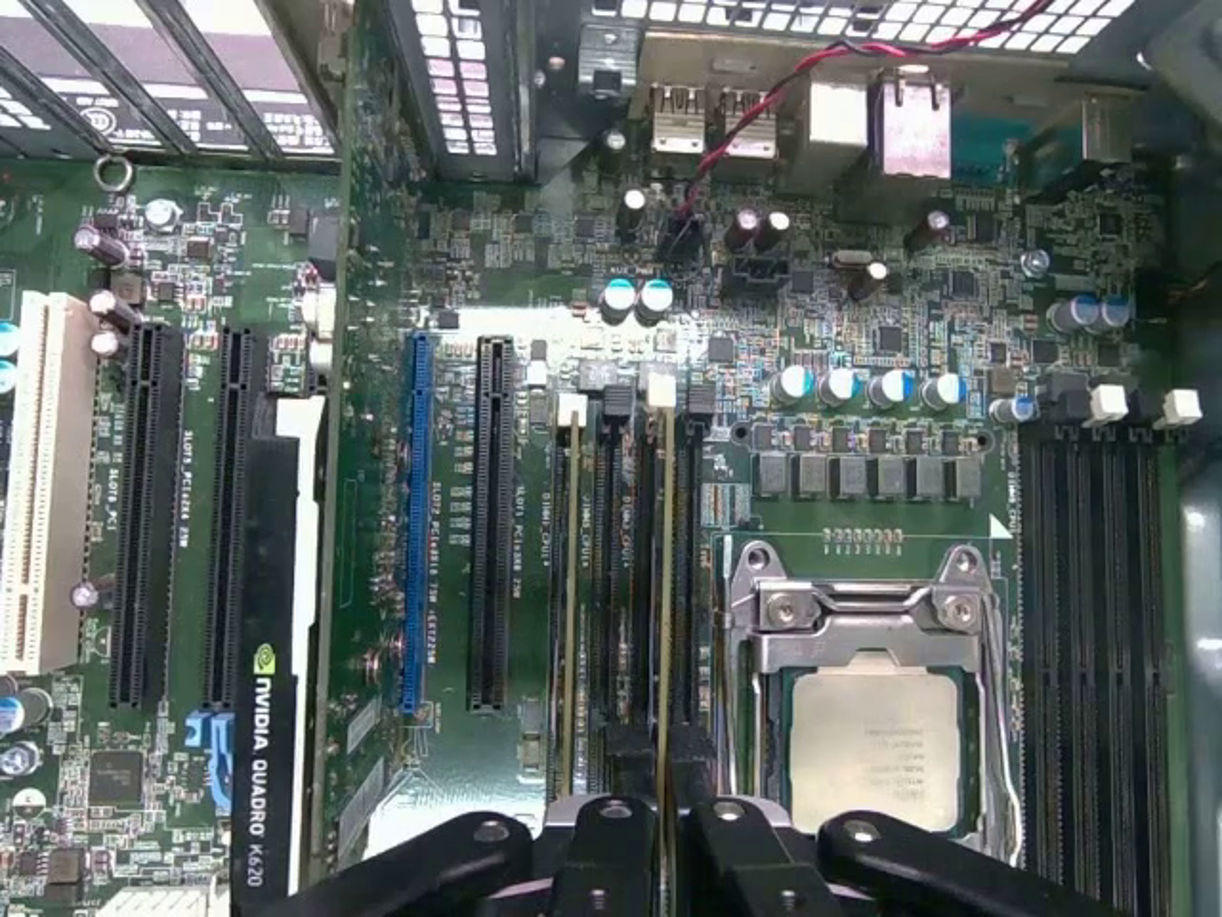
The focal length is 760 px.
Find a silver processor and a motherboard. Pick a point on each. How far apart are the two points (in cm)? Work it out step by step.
Silver processor: pixel (877, 751), depth ≈ 18.6 cm
Motherboard: pixel (879, 344), depth ≈ 20.1 cm
Offset in the image plane ≈ 10.3 cm
Depth offset = 20.1 − 18.6 = 1.5 cm
Straight-line distance = √(offset in the image plane² + depth offset²) = √(10.3² + 1.5²) = 10.4 cm
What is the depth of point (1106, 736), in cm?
19.7
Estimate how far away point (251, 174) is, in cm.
19.0
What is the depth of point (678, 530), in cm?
19.0
